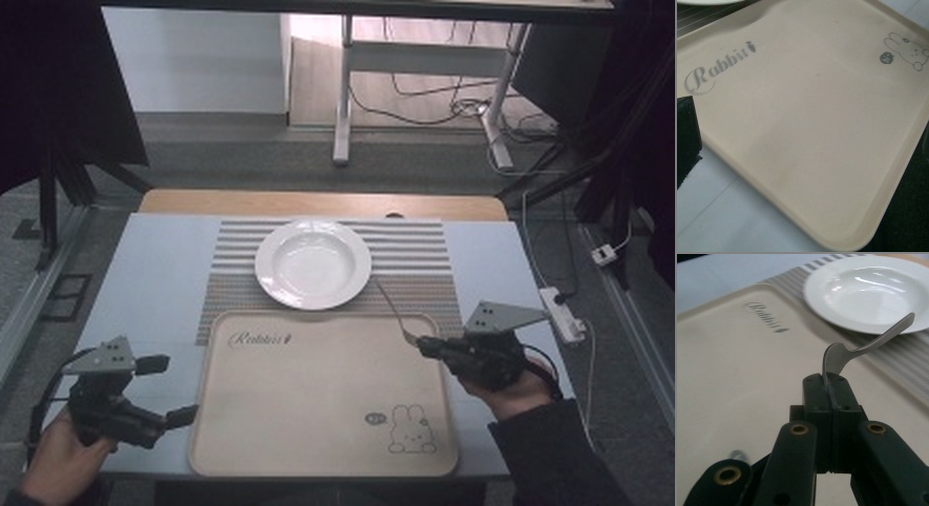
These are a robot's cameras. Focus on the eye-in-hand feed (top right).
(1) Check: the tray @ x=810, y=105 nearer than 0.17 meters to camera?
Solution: No.
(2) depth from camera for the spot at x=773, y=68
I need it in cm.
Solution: Approximately 26.5 centimeters.
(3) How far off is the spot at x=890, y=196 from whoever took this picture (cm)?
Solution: Approximately 20.2 centimeters.
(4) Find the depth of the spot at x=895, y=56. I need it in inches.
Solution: Approximately 13.4 inches.
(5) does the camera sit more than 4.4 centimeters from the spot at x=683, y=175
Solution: Yes.
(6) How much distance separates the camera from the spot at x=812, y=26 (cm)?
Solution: Approximately 32.7 centimeters.
